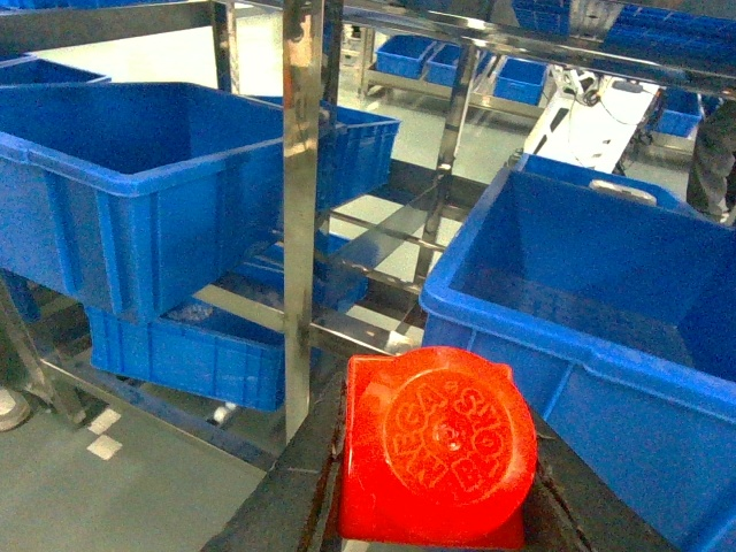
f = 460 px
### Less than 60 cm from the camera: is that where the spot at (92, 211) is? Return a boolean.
True

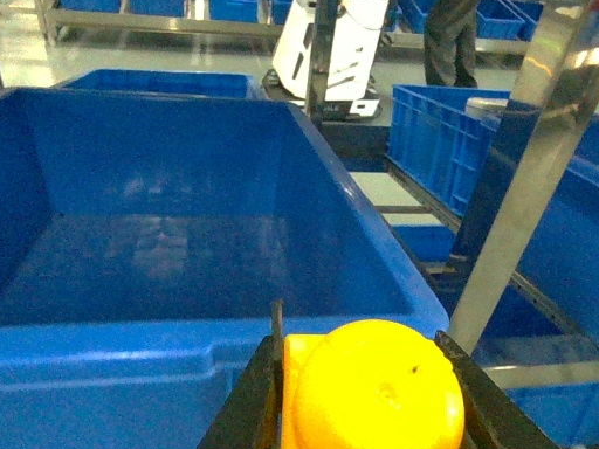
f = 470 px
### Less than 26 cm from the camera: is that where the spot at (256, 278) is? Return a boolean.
False

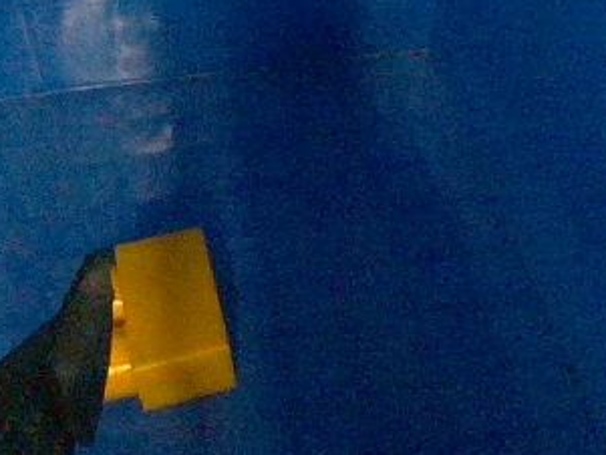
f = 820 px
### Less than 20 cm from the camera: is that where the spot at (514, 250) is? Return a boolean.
False

